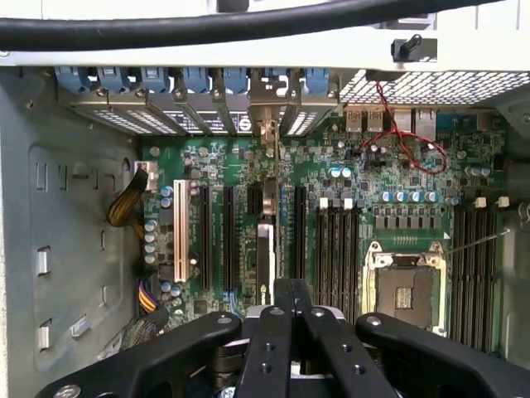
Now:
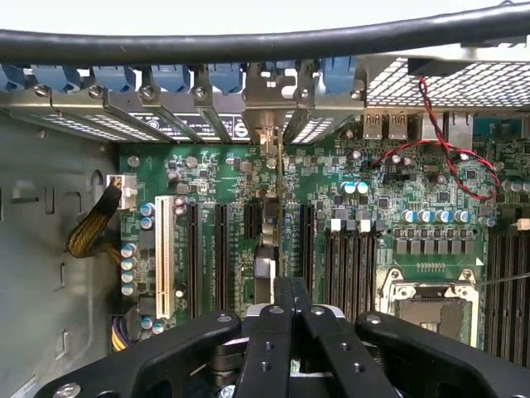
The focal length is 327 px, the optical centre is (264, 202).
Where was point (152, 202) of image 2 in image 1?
[171, 185]
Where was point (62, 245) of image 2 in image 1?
[103, 215]
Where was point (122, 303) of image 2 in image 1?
[144, 271]
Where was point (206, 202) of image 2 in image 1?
[215, 185]
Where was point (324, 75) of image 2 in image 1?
[307, 80]
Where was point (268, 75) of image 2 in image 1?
[267, 80]
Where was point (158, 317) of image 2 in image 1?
[176, 280]
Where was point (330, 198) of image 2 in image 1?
[320, 182]
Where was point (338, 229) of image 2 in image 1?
[326, 206]
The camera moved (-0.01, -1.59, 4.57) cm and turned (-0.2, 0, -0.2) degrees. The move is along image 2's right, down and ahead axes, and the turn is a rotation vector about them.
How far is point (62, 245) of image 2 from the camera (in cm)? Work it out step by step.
Same point in image 1: (103, 215)
Lens distortion: small
Corrected for the turn = (103, 215) rotated by (0.2, 0, 0.2) degrees = (103, 213)
Shift in x = 103 − 62 = 41 px
Pixels from centre = 103 − 264 = -161 px
Depth = (focal length × move right − pixels from centre × move ahead) / shift = (327 × (-0.01) − (-161) × 4.57) / 41 = (-3.27 − (-735.77)) / 41 = 732.5 / 41 = 17.9 cm
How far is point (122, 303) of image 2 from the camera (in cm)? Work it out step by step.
Same point in image 1: (144, 271)
Lens distortion: small
Corrected for the turn = (144, 271) rotated by (0.2, 0, 0.2) degrees = (144, 269)
Shift in y = 269 − 303 = -34 px
Pixels from centre = 269 − 202 = 67 px
Depth = (focal length × move down − pixels from centre × move ahead) / shift = (327 × (-1.59) − 67 × 4.57) / (-34) = (-519.93 − 306.19) / (-34) = -826.12 / (-34) = 24.3 cm
